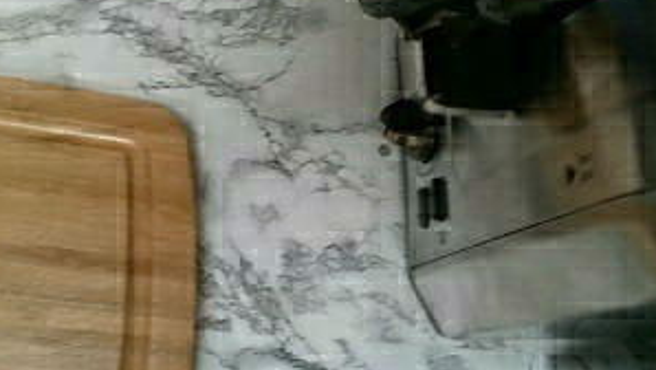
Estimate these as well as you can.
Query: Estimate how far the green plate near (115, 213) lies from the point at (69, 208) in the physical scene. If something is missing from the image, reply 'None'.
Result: None
